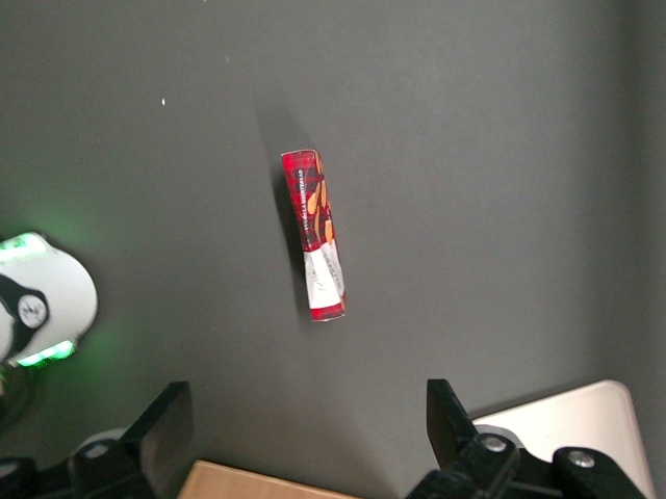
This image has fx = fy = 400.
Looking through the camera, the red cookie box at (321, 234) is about 0.540m away.
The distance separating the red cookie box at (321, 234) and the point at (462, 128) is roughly 0.255m.
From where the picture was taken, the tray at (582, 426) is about 0.638m away.
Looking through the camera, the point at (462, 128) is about 0.574m away.
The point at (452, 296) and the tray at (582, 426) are 0.303m apart.
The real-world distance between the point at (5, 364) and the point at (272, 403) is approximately 0.348m.
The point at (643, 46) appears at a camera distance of 0.559m.
